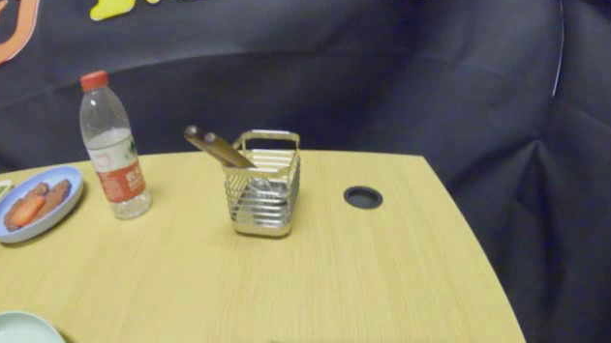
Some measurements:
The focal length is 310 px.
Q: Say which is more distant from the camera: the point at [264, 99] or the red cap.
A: the point at [264, 99]
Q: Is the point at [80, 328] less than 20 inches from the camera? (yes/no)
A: yes
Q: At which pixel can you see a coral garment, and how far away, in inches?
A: I don't see any coral garment in this image.
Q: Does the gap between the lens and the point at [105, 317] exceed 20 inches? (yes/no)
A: no
